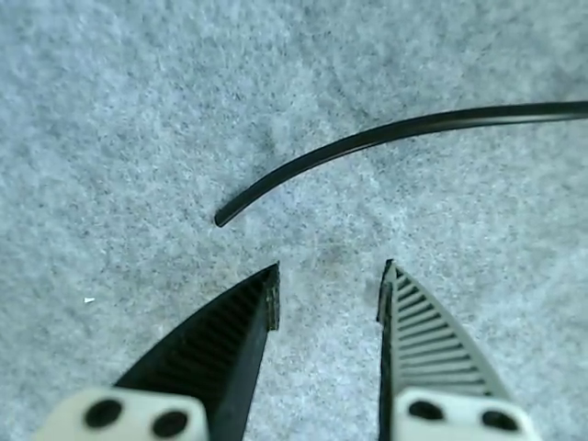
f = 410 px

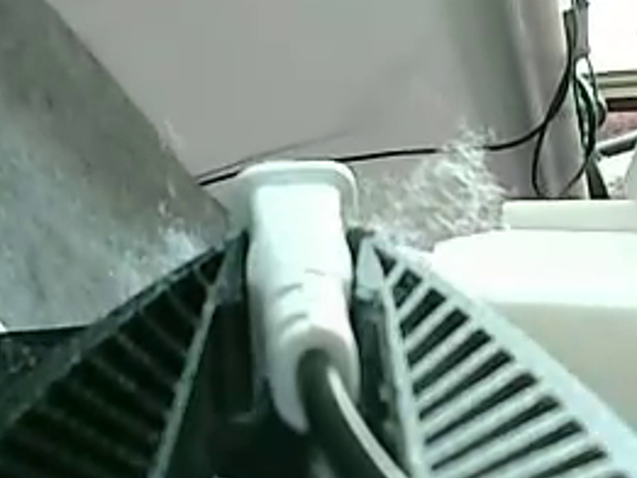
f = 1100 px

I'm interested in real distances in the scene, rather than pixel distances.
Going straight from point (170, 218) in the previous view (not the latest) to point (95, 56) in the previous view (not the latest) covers 0.051 meters.
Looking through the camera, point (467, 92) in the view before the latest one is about 0.117 meters away.
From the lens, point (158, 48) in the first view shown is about 0.114 meters away.
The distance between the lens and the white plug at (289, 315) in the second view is 0.115 meters.
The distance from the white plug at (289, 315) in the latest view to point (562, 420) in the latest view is 0.030 meters.
